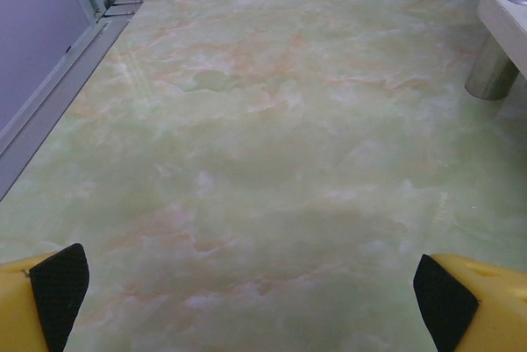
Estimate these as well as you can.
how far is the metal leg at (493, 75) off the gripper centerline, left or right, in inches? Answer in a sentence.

The side offset from the fingertips to the metal leg at (493, 75) works out to 5.8 in to the right.

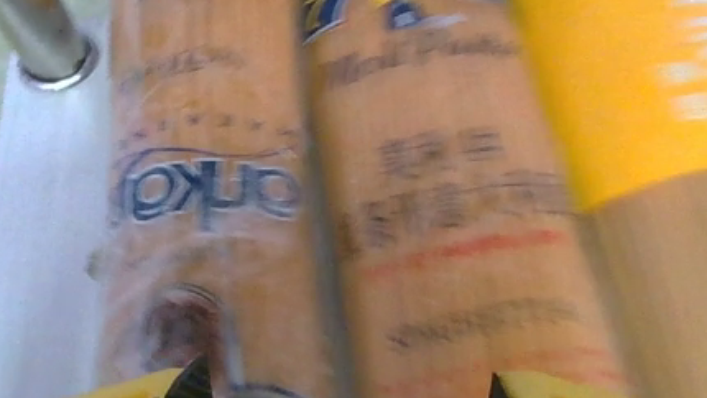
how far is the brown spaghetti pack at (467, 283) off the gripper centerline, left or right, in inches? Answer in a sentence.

The side offset from the fingertips to the brown spaghetti pack at (467, 283) works out to 1.2 in to the right.

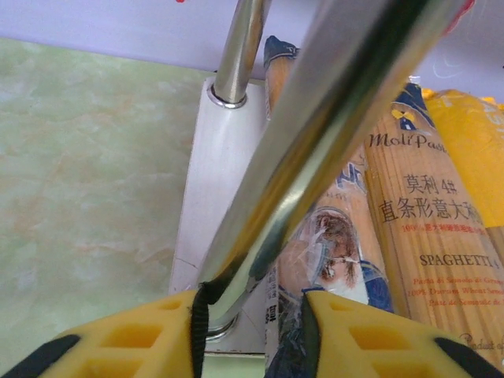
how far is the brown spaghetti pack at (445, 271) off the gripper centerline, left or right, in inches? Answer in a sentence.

The side offset from the fingertips to the brown spaghetti pack at (445, 271) works out to 4.0 in to the right.

